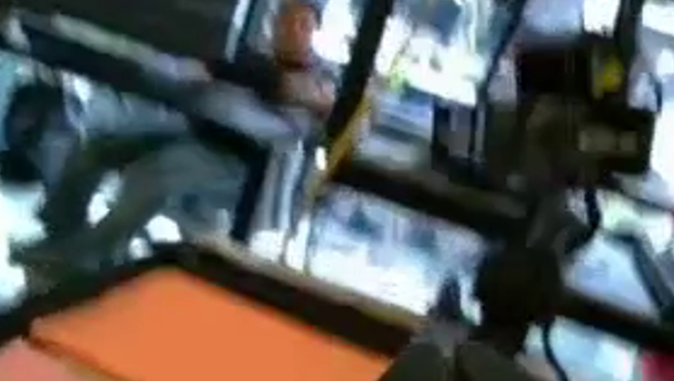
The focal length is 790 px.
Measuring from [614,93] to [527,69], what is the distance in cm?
7.7

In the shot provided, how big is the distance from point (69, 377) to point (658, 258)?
3.492 ft

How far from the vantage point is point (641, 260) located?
140.0cm

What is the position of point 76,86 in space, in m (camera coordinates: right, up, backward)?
(-1.032, 0.409, -3.212)

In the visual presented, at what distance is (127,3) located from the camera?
3.367m

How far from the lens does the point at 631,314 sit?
3.478 ft

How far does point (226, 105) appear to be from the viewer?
7.190ft

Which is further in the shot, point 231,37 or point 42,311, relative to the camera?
point 231,37

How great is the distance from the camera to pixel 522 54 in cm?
66.3

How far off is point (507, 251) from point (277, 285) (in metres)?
0.255

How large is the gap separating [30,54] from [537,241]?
1791mm

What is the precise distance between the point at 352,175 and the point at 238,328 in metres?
0.532

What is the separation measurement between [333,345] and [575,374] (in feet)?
0.951

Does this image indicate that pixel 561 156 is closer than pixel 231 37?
Yes

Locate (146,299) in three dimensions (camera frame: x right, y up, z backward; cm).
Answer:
(-18.2, -10.6, -75.8)

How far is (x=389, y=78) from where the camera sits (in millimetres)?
1234

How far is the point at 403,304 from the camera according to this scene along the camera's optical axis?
3.069 ft

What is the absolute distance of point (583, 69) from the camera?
0.653 meters

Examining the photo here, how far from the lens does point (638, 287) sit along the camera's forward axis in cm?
122.8

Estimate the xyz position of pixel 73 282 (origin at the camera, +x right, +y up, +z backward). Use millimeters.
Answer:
(-234, -83, -709)
